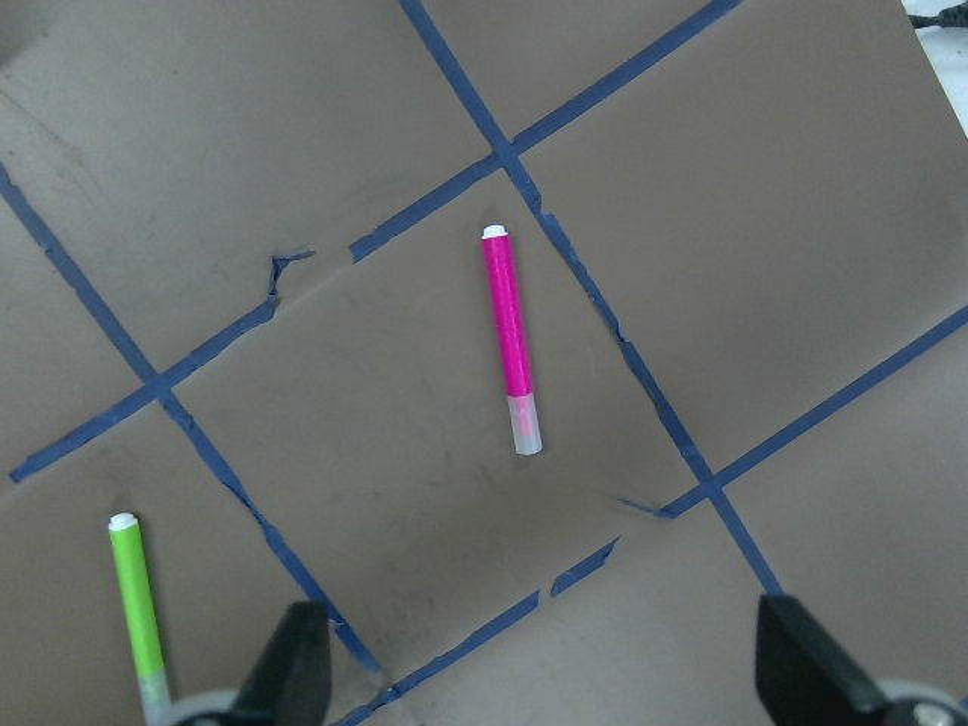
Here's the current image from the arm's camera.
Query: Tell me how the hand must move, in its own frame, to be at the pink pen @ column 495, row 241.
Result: left: 8 mm, up: 105 mm, forward: 244 mm
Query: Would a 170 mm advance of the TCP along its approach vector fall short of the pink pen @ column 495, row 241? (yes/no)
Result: yes
